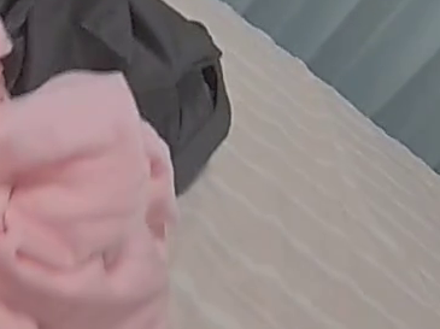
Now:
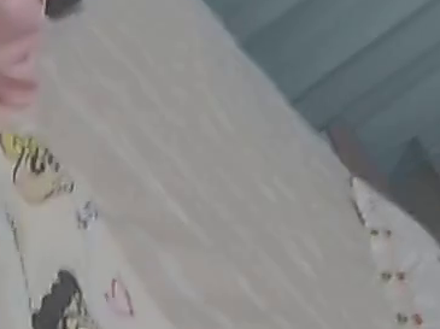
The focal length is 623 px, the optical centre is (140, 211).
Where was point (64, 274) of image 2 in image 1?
out of view
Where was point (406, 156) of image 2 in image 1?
out of view
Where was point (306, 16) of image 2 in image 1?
[439, 71]
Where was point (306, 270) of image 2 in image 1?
out of view
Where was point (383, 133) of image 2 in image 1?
out of view
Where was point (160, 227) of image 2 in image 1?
out of view
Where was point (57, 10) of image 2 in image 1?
[178, 185]
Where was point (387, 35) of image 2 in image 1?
out of view
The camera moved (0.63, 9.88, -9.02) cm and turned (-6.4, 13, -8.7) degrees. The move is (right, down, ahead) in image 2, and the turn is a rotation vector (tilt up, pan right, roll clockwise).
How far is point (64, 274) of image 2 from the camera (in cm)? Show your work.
In image 1: out of view, so can't triangulate
Estimated depth ≈ 29.9 cm
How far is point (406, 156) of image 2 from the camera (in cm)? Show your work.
In image 1: out of view, so can't triangulate
Estimated depth ≈ 165.2 cm
